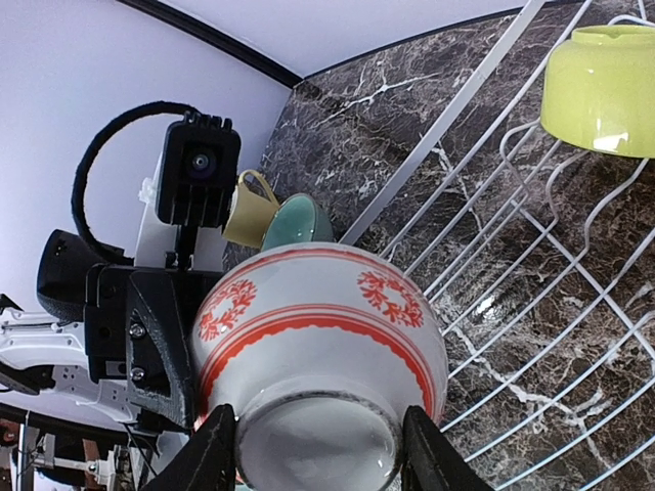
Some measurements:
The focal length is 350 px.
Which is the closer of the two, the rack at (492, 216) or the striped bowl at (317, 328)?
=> the striped bowl
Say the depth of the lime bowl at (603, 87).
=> 0.117 metres
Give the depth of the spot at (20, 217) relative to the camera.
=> 0.549 metres
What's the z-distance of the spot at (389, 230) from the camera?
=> 0.367 metres
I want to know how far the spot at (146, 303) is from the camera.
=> 0.128 metres
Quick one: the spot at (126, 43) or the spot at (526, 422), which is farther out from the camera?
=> the spot at (126, 43)
